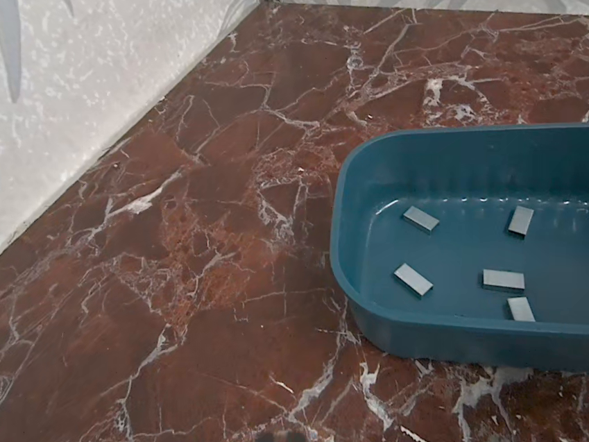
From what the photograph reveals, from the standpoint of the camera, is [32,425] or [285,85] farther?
[285,85]

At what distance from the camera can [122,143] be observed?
54.8 centimetres

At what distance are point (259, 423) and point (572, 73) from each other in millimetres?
456

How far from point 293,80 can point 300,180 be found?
178mm

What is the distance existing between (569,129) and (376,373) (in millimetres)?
218

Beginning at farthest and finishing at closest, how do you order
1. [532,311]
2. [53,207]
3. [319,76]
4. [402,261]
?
[319,76]
[53,207]
[402,261]
[532,311]

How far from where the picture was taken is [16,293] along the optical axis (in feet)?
1.38

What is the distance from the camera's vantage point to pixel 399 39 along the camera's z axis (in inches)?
23.77

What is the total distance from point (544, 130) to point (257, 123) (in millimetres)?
296

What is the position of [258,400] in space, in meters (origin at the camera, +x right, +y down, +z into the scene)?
(-0.025, 0.112, 0.322)

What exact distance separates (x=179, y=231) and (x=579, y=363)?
0.32 metres

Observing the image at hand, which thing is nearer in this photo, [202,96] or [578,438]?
[578,438]

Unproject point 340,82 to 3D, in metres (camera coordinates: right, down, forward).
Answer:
(0.055, -0.157, 0.560)

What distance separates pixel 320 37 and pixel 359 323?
1.467 feet

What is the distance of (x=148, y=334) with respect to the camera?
370 mm

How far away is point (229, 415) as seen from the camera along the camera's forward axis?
1.041ft

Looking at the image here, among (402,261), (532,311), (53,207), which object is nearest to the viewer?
(532,311)

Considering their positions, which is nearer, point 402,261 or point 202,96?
point 402,261

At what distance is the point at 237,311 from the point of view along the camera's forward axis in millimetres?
369

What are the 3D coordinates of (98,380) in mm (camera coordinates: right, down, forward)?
(-147, 110, 350)

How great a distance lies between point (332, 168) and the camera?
1.509 feet

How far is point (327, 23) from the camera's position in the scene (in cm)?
66.5

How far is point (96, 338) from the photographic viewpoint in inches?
14.75
